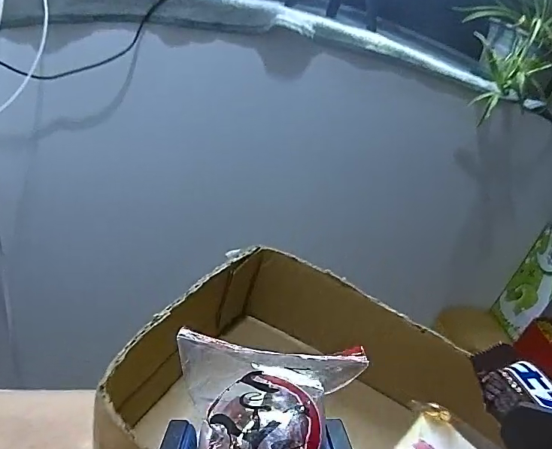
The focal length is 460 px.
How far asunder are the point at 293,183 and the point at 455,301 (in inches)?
18.47

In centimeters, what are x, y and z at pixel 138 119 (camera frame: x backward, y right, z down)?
(-55.4, -16.8, -13.7)

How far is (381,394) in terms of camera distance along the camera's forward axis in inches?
11.89

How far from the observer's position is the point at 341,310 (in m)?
0.299

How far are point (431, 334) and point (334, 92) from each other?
15.71 inches

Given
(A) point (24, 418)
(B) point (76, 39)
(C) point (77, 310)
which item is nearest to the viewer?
(A) point (24, 418)

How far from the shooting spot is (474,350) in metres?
0.818

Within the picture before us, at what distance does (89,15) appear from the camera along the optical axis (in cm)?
46.4

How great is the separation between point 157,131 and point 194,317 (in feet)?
1.212

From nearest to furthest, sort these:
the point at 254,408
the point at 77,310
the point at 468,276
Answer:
the point at 254,408, the point at 77,310, the point at 468,276

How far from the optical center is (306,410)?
0.105 meters

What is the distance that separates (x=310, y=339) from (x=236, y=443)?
0.738 feet

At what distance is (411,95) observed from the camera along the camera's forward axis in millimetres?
620

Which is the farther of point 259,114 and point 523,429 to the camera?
point 259,114

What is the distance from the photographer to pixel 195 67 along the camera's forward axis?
1.761ft

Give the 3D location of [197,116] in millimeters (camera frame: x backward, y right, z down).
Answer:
(-571, -97, -138)

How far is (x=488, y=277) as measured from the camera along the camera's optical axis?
87.8 centimetres

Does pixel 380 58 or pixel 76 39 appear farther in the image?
pixel 380 58

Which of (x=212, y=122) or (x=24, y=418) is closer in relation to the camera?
(x=24, y=418)

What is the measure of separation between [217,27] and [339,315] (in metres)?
0.381

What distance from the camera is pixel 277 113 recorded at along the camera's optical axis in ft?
1.949

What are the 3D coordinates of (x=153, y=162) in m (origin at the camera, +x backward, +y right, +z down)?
(-0.590, -0.158, -0.084)

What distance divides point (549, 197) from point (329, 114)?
19.45 inches
